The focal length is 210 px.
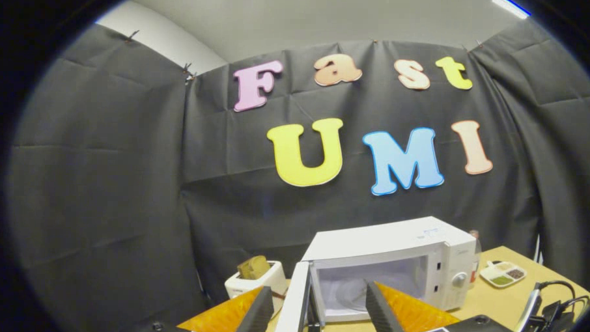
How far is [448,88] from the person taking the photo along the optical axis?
892 millimetres

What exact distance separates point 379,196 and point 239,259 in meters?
0.737

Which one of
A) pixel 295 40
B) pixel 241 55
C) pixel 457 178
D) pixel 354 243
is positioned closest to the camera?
pixel 354 243

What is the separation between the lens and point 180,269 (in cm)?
76.8

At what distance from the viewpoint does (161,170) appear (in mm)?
860

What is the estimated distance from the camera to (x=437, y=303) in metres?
0.342

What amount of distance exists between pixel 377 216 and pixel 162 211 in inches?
38.59

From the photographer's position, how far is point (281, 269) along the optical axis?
2.202ft

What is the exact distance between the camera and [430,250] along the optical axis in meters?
0.376

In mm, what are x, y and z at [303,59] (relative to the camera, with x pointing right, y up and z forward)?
(36, 757, 1142)

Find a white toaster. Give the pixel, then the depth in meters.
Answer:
[253, 279], 0.546 meters

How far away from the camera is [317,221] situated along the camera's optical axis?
871 millimetres

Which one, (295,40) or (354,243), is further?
(295,40)

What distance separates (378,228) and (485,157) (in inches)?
30.76

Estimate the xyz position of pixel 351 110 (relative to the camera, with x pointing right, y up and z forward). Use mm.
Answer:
(272, 315, 972)

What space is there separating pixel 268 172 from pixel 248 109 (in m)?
0.424

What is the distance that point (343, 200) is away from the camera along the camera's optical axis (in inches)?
34.56

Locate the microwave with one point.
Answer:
(387,262)

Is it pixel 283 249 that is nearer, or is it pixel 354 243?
pixel 354 243
